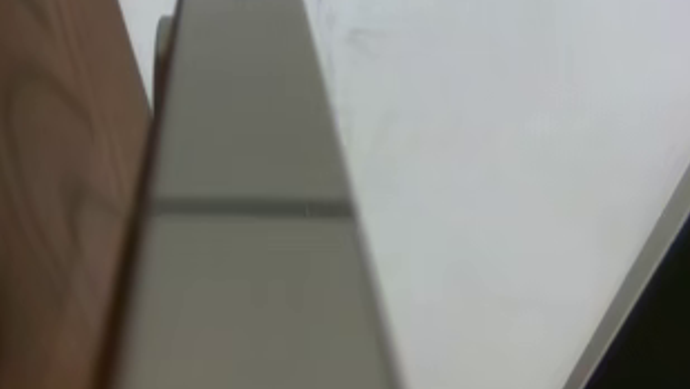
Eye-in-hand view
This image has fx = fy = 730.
How far does pixel <130, 72> lie from the point of view of this shot (centimetres)? Round it. Spell it out. -> Fifty centimetres.
Okay, how far behind pixel <18, 108> does pixel <349, 133> sit (centimetres)? Round it. Spell it out. -> Twelve centimetres.
Pixel <601, 309> — depth (centimetres)? Round it. Spell it out. -> Fifty-nine centimetres.
Is pixel <45, 115> more in the foreground than pixel <128, 54>? -> Yes.
